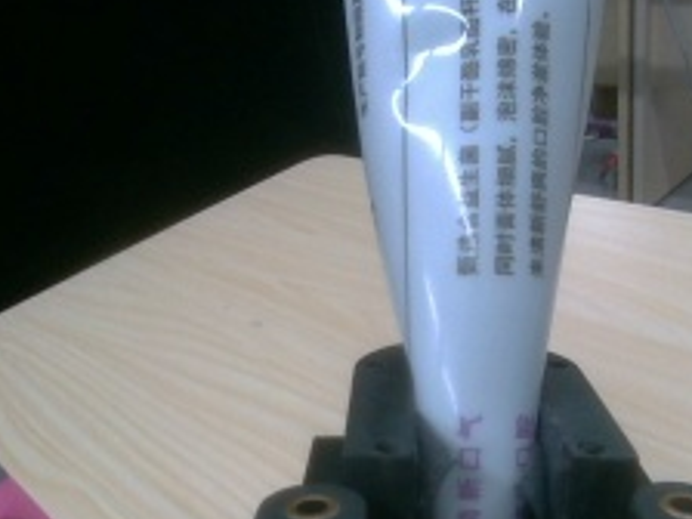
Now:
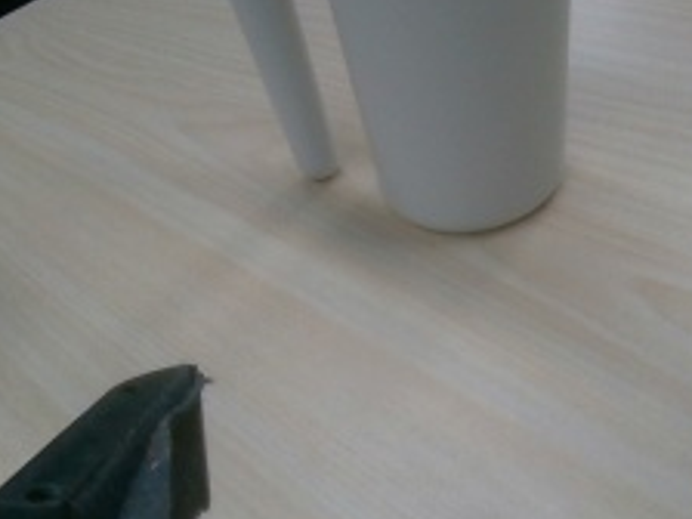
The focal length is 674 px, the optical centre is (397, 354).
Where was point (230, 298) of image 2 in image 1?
out of view
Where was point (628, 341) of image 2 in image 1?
out of view
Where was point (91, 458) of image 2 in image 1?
on the gripper
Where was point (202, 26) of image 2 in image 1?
[152, 397]
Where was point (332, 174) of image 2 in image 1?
out of view
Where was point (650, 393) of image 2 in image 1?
out of view
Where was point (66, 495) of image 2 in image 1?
on the gripper
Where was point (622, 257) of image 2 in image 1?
out of view
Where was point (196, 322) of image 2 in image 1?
out of view
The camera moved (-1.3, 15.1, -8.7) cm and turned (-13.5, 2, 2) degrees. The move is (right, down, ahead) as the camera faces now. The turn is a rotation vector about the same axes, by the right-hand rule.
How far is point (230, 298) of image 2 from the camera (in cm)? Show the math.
In image 1: out of view, so can't triangulate
Estimated depth ≈ 24.8 cm
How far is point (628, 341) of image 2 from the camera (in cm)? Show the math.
In image 1: out of view, so can't triangulate
Estimated depth ≈ 20.1 cm
